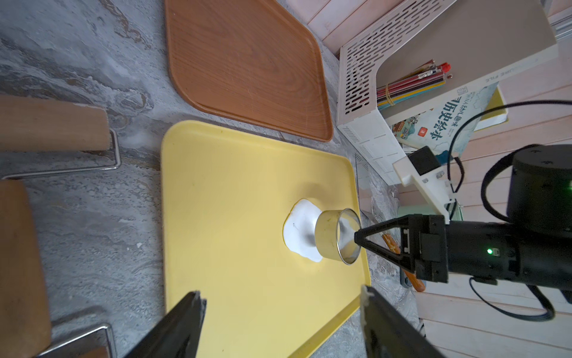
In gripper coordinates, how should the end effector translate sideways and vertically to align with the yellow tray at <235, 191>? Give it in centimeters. To line the gripper up with the yellow tray at <235, 191> in its own frame, it should move 5.2cm to the left and 2.6cm down.
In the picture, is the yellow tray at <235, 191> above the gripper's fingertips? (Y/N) Y.
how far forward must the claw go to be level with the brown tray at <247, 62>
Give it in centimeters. About 26.1cm along the axis.
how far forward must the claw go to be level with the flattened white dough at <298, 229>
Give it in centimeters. About 17.2cm along the axis.
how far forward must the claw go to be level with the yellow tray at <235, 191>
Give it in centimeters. About 14.1cm along the axis.
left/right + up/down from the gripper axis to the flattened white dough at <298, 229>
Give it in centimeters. Shift 2.6cm to the right and 10.2cm down.
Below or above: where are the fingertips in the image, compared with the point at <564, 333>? In the image, the fingertips are above the point at <564, 333>.
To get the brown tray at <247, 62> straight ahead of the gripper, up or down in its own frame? To aim directly at the brown tray at <247, 62>, the end effector must shift, in its own frame, up.
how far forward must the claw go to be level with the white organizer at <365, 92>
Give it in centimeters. About 39.8cm along the axis.
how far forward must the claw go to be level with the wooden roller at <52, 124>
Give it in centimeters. About 6.2cm along the axis.
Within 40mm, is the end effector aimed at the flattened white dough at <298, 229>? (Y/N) N
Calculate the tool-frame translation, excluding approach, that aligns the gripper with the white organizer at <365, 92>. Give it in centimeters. It's 18.0cm to the right and 5.6cm up in the gripper's frame.
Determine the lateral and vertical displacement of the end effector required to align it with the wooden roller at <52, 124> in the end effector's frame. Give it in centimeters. To line the gripper up with the wooden roller at <52, 124> in its own frame, it should move 13.9cm to the left and 6.3cm up.
